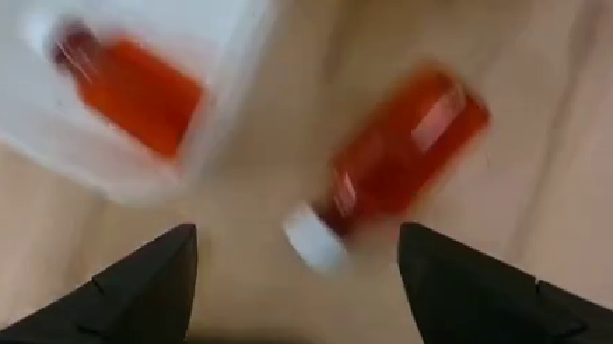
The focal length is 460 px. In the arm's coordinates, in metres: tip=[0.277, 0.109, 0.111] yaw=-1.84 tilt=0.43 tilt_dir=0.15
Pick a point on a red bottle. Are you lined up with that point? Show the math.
Red bottle: at (420, 127)
Spot straight below the gripper: (322, 211)
Offset right in the image ≈ 0.043 m
Offset up in the image ≈ 0.038 m
Image right, in the arm's axes = (cos(yaw), sin(yaw)) = (cos(-1.84), sin(-1.84)) = (-0.266, -0.964)
Image up, in the arm's axes = (-sin(yaw), cos(yaw)) = (0.964, -0.266)
Move = offset right × image right + offset up × image up = 0.043 × (-0.266, -0.964) + 0.038 × (0.964, -0.266) = (0.025, -0.052) m
Goal = tip + move = (0.277, 0.109) + (0.025, -0.052) = (0.302, 0.057) m
Distance to move = √(0.025² + (-0.052)²) = 0.058 m
Lined up (within 0.02 m)? 0.058 ≥ 0.02, so no
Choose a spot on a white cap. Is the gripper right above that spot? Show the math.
White cap: at (315, 241)
Spot straight below the gripper: (322, 211)
Offset right in the image ≈ -0.004 m
Offset up in the image ≈ -0.013 m
Image right, in the arm's axes = (cos(yaw), sin(yaw)) = (cos(-1.84), sin(-1.84)) = (-0.266, -0.964)
Image up, in the arm's axes = (-sin(yaw), cos(yaw)) = (0.964, -0.266)
Move = offset right × image right + offset up × image up = -0.004 × (-0.266, -0.964) + (-0.013) × (0.964, -0.266) = (-0.011, 0.007) m
Goal = tip + move = (0.277, 0.109) + (-0.011, 0.007) = (0.266, 0.116) m
Distance to move = √((-0.011)² + 0.007²) = 0.013 m
Lined up (within 0.02 m)? 0.013 < 0.02, so yes
